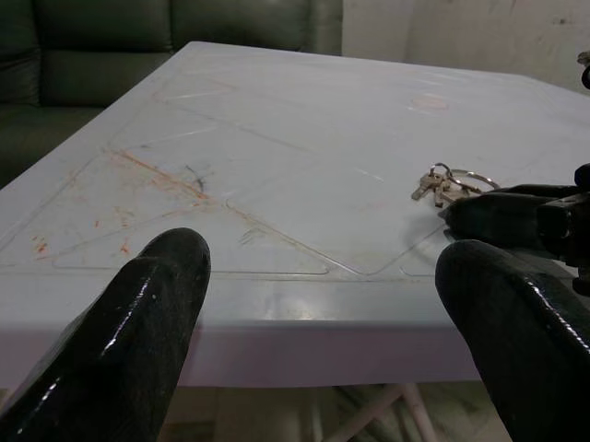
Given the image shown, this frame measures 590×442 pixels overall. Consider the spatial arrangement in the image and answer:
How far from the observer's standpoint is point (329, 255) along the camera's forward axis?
20.4 cm

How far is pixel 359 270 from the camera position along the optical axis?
0.195 meters

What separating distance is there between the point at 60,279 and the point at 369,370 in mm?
148

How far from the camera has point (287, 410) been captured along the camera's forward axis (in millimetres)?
883

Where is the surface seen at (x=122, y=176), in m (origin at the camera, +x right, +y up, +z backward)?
(-0.124, 0.030, -0.260)

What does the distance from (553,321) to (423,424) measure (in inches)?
31.93

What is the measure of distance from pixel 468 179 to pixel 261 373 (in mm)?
226

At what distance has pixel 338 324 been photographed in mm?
165

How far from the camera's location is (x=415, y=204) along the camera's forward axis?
0.848 feet

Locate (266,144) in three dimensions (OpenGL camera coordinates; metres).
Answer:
(-0.030, 0.067, -0.334)

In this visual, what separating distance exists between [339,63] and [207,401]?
0.813 m

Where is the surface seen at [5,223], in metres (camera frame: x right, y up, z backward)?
(-0.161, -0.002, -0.202)

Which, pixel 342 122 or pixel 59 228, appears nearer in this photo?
pixel 59 228

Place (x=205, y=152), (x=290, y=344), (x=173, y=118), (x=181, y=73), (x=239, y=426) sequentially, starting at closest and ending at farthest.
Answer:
(x=290, y=344)
(x=205, y=152)
(x=173, y=118)
(x=181, y=73)
(x=239, y=426)

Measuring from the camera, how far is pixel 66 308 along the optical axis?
15.5 cm

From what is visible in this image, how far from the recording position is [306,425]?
853 mm

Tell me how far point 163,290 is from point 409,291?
0.140 meters

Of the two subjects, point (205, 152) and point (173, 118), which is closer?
point (205, 152)

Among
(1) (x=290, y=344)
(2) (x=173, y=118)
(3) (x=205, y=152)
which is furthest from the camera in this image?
(2) (x=173, y=118)

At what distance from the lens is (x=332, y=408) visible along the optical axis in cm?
88.8

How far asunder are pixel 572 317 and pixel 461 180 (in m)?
0.255

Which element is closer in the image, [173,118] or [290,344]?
[290,344]

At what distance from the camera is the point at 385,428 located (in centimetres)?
87.4
